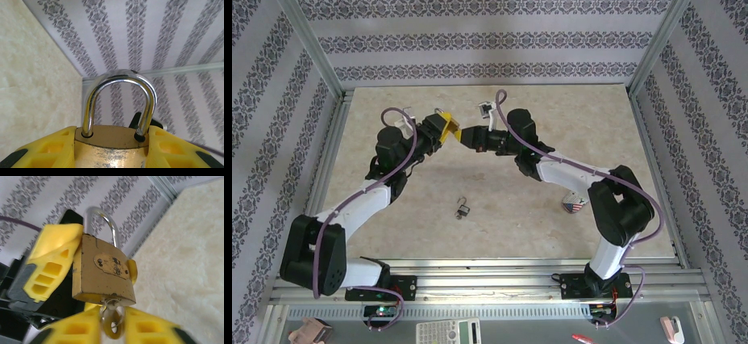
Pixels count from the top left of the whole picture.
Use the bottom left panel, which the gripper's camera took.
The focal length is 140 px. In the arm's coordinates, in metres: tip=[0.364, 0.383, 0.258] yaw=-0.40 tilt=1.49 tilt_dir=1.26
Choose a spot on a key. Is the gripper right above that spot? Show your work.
Key: at (112, 323)
Where the gripper would land: (113, 313)
Error right in the image ≈ 0.000 m
Error up in the image ≈ -0.007 m
Image right, in the arm's axes = (cos(yaw), sin(yaw)) = (cos(-0.40), sin(-0.40)) = (0.921, -0.389)
Image up, in the arm's axes = (-sin(yaw), cos(yaw)) = (0.389, 0.921)
Move = error right · image right + error up · image up = 0.000 · (0.921, -0.389) + (-0.007) · (0.389, 0.921) = (-0.003, -0.006) m
Target = tip + move = (0.364, 0.383) + (-0.003, -0.006) = (0.361, 0.377) m
Length of the move = √((-0.003)² + (-0.006)²) = 0.007 m
Lined up (within 0.02 m)? 0.007 < 0.02, so yes
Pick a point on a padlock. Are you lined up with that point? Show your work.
Padlock: at (101, 277)
Where the gripper would land: (113, 313)
Error right in the image ≈ 0.017 m (as if seen from straight overhead; perspective puts the point's pixel left of the landing spot)
Error up in the image ≈ 0.004 m
Image right, in the arm's axes = (cos(yaw), sin(yaw)) = (cos(-0.40), sin(-0.40)) = (0.921, -0.389)
Image up, in the arm's axes = (-sin(yaw), cos(yaw)) = (0.389, 0.921)
Move = error right · image right + error up · image up = 0.017 · (0.921, -0.389) + 0.004 · (0.389, 0.921) = (0.017, -0.003) m
Target = tip + move = (0.364, 0.383) + (0.017, -0.003) = (0.381, 0.380) m
Length of the move = √(0.017² + (-0.003)²) = 0.017 m
Lined up (within 0.02 m)? 0.017 < 0.02, so yes
